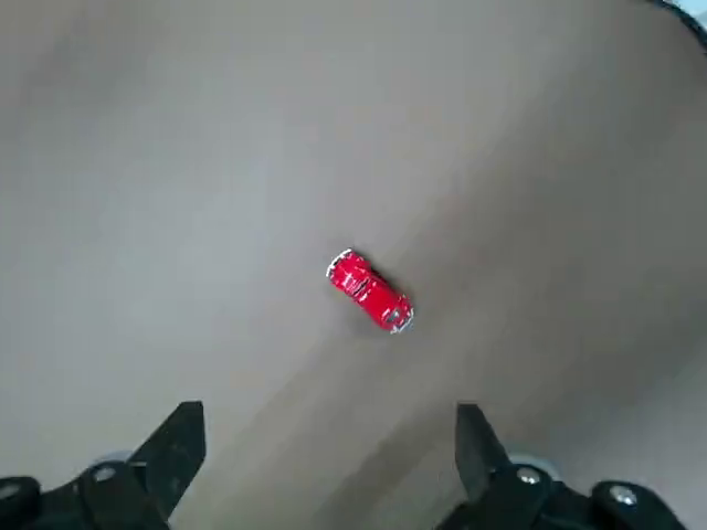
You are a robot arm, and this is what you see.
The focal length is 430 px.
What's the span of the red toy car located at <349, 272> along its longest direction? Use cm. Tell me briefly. Maybe 12.0 cm.
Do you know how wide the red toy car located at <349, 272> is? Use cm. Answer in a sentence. I'd put it at 4.0 cm.
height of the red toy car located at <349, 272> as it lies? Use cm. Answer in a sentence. It's 3.0 cm tall.
